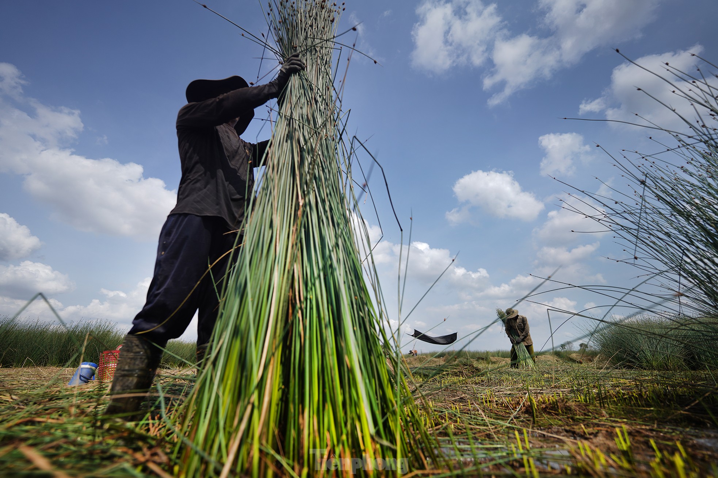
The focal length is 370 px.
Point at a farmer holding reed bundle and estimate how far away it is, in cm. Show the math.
Location: (197, 226)
Edge pixels: (131, 418), (295, 54)
Size in the image = sqrt((295 - 131)^2 + (418 - 54)^2) = 399 px
Real size: about 182.7 cm
Distance from the camera = focal length * real size / size in the image = 370 * 182.7 / 399 = 169.4 cm
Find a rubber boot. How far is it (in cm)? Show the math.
Location: (133, 377)
Edge pixels: (121, 417), (144, 337)
Size in the image = sqrt((144 - 121)^2 + (417 - 337)^2) = 83 px
Real size: about 30.3 cm
Distance from the camera = focal length * real size / size in the image = 370 * 30.3 / 83 = 135.1 cm
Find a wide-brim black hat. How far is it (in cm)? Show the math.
Location: (215, 91)
Edge pixels: (191, 82), (253, 112)
Size in the image = sqrt((253 - 191)^2 + (112 - 82)^2) = 69 px
Real size: about 37.8 cm
Distance from the camera = focal length * real size / size in the image = 370 * 37.8 / 69 = 202.7 cm
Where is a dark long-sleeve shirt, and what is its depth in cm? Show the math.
Location: (219, 155)
Edge pixels: (206, 215), (230, 92)
Size in the image = sqrt((230 - 206)^2 + (215 - 92)^2) = 125 px
Real size: about 60.7 cm
Distance from the camera = focal length * real size / size in the image = 370 * 60.7 / 125 = 179.7 cm
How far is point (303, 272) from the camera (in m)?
1.142
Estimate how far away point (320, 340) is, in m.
1.038
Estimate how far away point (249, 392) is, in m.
0.890
